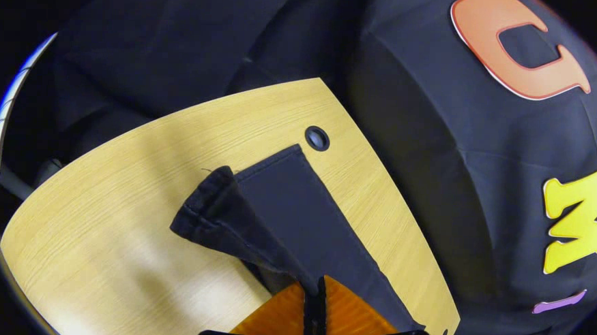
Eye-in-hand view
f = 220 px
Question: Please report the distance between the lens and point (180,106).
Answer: 66.0 centimetres

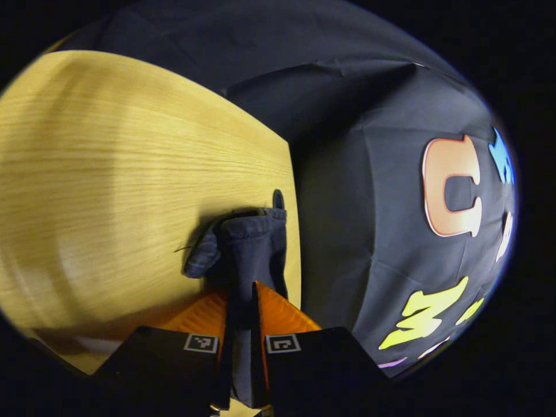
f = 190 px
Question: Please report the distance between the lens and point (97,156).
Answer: 5.2 centimetres

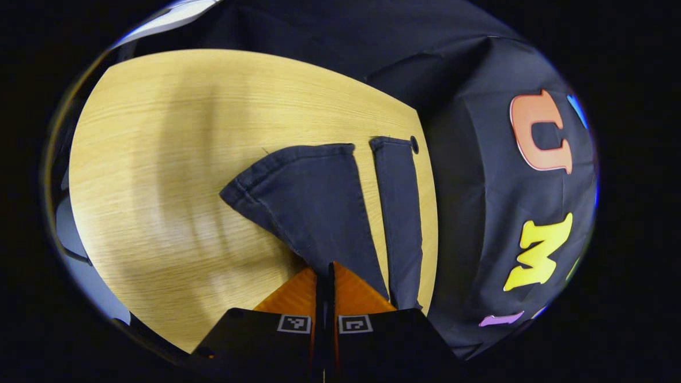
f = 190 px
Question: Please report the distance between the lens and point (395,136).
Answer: 38.0 centimetres

